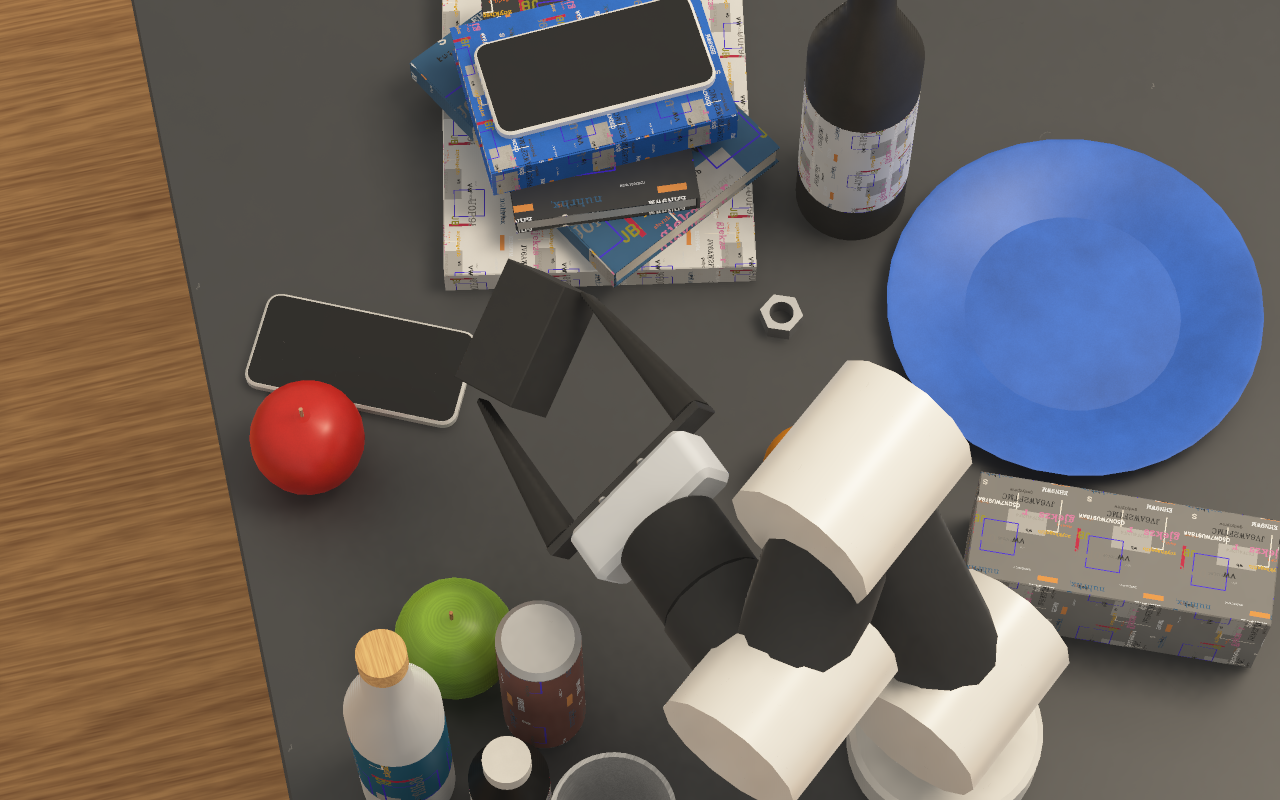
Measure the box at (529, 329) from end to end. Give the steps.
Physical size ≈ 8.3 cm
Opposite edges: (498, 400), (554, 277)
Size in the image = √((554 - 498)² + (400 - 277)²) = 135 px
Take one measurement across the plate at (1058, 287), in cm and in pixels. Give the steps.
Physical size ≈ 25.3 cm
Opposite edges: (949, 176), (1203, 435)
Size in the image = √((1203 - 949)² + (435 - 176)²) = 363 px
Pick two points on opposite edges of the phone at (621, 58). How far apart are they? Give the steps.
Physical size ≈ 15.3 cm
Opposite edges: (485, 94), (703, 38)
Size in the image = √((703 - 485)² + (94 - 38)²) = 225 px
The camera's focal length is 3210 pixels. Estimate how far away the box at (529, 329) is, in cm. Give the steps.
Distance from the camera = focal length · physical size / size in the image = 3210 · 8.3 / 135 = 197.4 cm
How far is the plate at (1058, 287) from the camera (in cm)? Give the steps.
Distance from the camera = focal length · physical size / size in the image = 3210 · 25.3 / 363 = 223.7 cm
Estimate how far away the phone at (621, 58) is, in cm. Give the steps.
Distance from the camera = focal length · physical size / size in the image = 3210 · 15.3 / 225 = 218.3 cm
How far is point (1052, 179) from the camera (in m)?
2.226
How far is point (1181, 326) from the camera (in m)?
2.187
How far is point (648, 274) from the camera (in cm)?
219.2
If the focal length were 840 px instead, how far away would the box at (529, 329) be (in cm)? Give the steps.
Distance from the camera = focal length · physical size / size in the image = 840 · 8.3 / 135 = 51.6 cm
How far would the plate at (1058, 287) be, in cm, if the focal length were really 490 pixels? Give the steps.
Distance from the camera = focal length · physical size / size in the image = 490 · 25.3 / 363 = 34.2 cm
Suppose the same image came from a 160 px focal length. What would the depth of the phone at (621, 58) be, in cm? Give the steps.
Distance from the camera = focal length · physical size / size in the image = 160 · 15.3 / 225 = 10.9 cm
